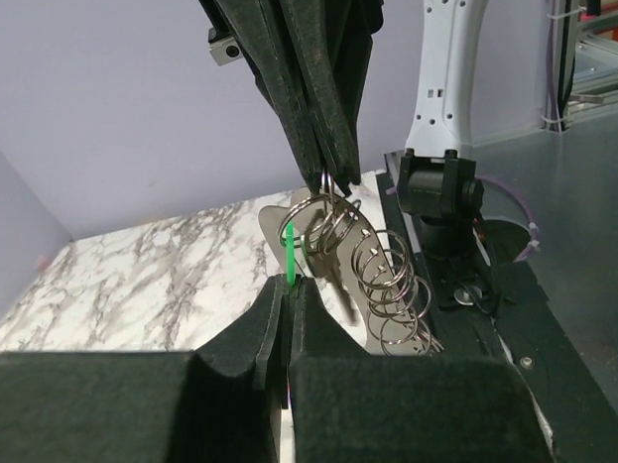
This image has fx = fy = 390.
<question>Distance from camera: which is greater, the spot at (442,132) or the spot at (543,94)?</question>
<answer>spot at (543,94)</answer>
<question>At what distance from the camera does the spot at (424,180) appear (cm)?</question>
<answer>42.7</answer>
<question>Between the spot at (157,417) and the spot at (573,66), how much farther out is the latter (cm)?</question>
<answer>59.6</answer>
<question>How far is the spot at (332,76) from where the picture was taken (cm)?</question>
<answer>12.0</answer>
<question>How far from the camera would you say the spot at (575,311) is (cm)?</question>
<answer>39.7</answer>
